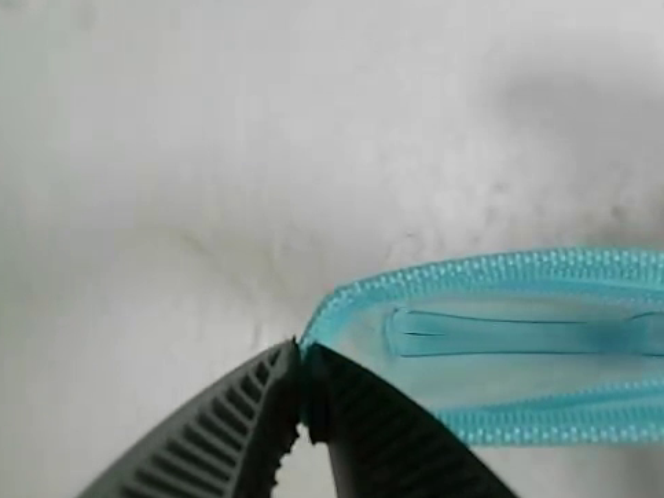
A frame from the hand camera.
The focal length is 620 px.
Depth to point <318, 63>, please.

Somewhere near 29.7 centimeters.

How distant is point <318, 63> from point <293, 211>?

Estimated: 7.2 centimeters.

Estimate the camera's range to point <293, 211>.

29.6 centimeters from the camera.

Which is closer to where the photo was taken from, point <477, 7> or point <396, 424>?

Point <396, 424>, I think.

What is the distance between point <628, 193> and point <576, 462>, measured point to point?

Close to 12.4 centimeters.

So how far is point <396, 424> from point <99, 402>?

Around 23.3 centimeters, point to point.

How far is point <99, 402> from where the picture was taken?

I'd estimate 29.9 centimeters.

I want to know how far point <576, 462> is from the camera.

The camera is 28.3 centimeters from point <576, 462>.

